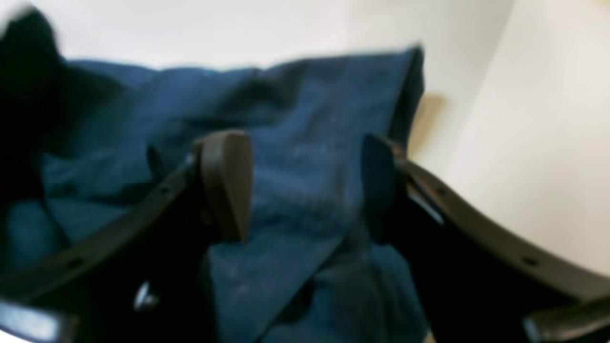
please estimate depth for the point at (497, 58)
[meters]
It's about 0.22 meters away.
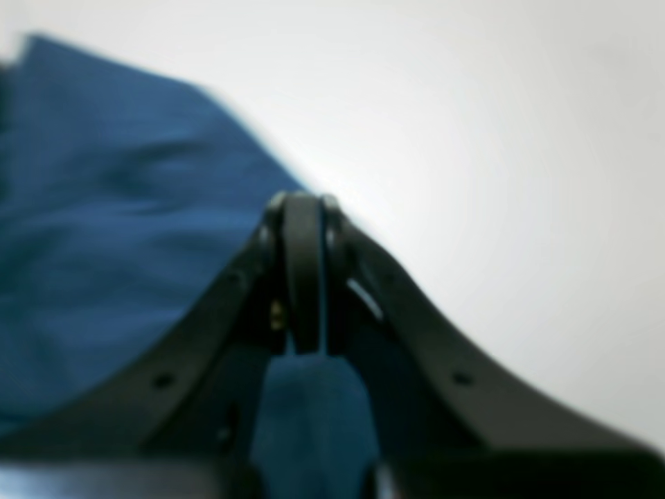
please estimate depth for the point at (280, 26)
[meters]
It's about 0.23 meters away.
